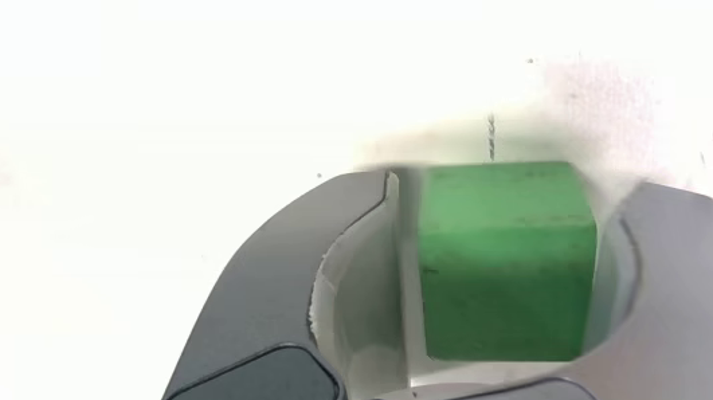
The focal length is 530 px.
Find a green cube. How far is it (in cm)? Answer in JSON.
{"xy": [508, 230], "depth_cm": 11.5}
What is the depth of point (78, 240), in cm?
18.2
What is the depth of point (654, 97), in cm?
13.9
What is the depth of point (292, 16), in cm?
13.9
